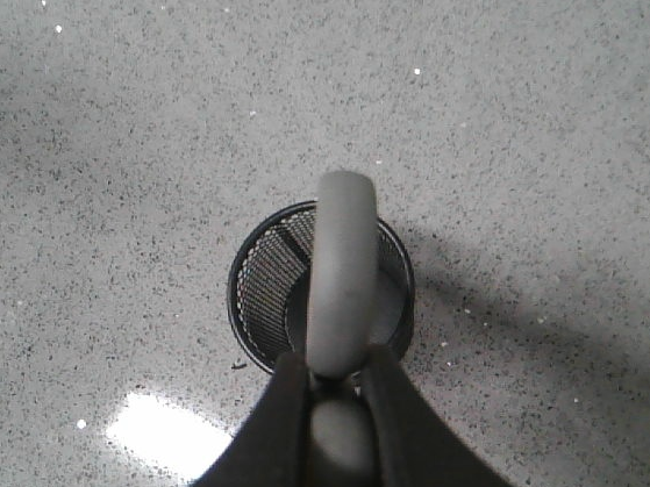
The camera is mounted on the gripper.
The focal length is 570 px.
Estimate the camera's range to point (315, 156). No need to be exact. 16 in
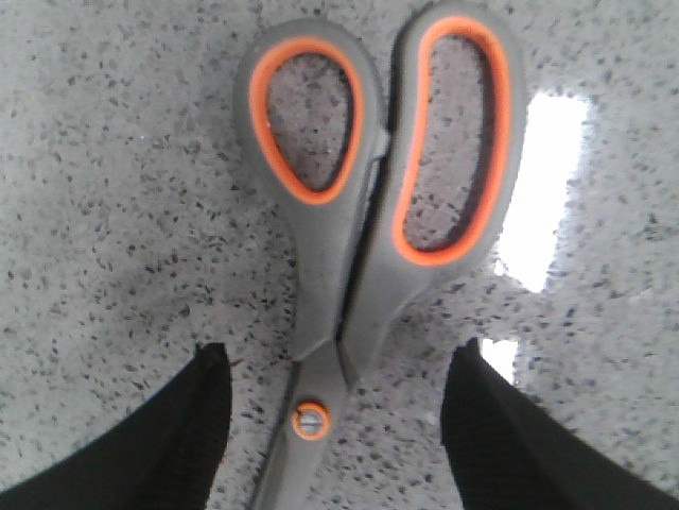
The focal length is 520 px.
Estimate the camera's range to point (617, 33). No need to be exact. 6 in
